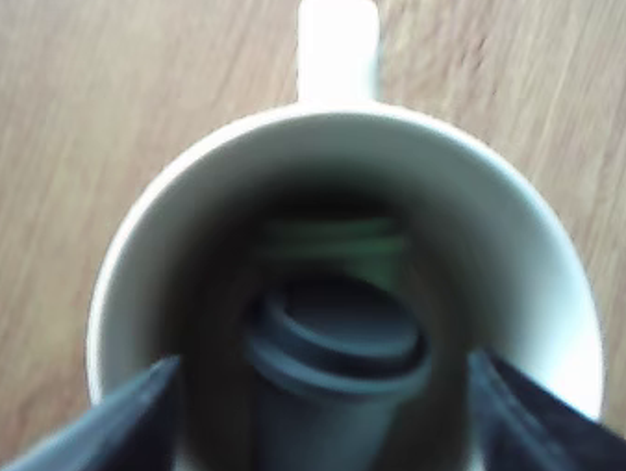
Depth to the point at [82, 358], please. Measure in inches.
8.4 inches
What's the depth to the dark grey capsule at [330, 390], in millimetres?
158 millimetres
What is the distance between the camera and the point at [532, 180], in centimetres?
22.3 centimetres
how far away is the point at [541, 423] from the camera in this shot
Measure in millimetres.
105 millimetres
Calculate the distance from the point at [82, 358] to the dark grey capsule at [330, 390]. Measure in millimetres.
82 millimetres
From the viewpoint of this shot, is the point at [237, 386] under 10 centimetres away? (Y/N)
N
